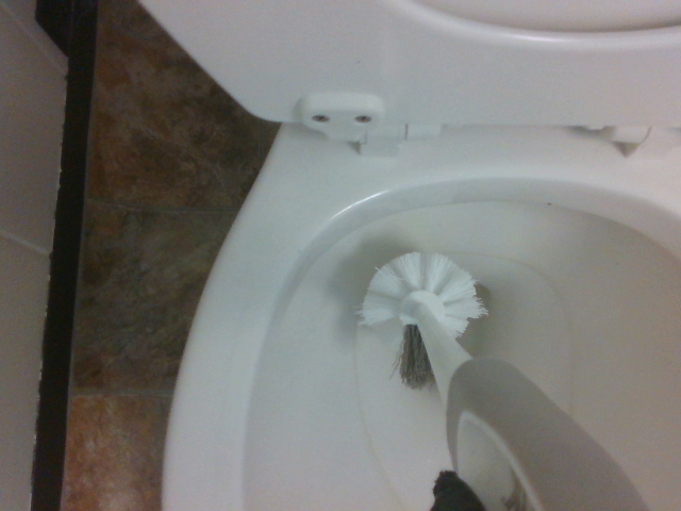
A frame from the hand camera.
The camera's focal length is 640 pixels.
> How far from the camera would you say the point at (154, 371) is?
The point at (154, 371) sits about 0.72 metres away.
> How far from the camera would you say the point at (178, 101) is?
The point at (178, 101) sits about 0.79 metres away.
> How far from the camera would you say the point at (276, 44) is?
The point at (276, 44) sits about 0.26 metres away.
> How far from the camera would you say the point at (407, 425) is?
The point at (407, 425) sits about 0.50 metres away.
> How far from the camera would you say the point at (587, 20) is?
The point at (587, 20) sits about 0.25 metres away.
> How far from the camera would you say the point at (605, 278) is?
The point at (605, 278) sits about 0.44 metres away.
